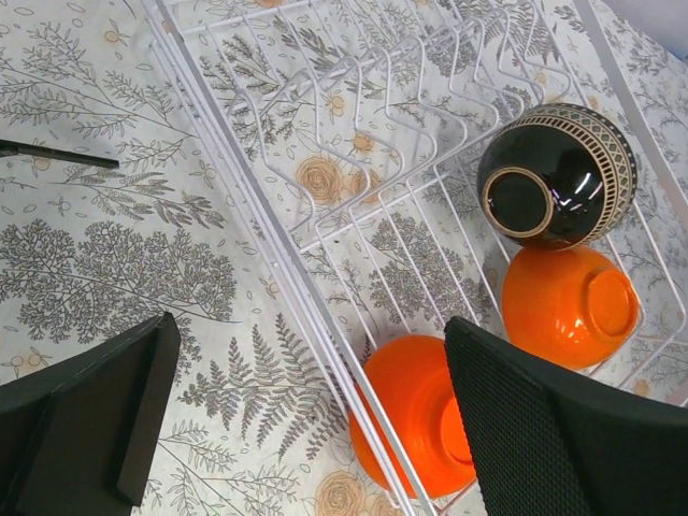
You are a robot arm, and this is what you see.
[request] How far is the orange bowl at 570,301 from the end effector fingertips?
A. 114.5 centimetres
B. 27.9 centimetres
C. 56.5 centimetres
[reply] B. 27.9 centimetres
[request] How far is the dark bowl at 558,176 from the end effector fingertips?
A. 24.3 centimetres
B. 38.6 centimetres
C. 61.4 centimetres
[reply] A. 24.3 centimetres
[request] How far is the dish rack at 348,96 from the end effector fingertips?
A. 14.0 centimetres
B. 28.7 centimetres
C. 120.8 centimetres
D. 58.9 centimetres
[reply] B. 28.7 centimetres
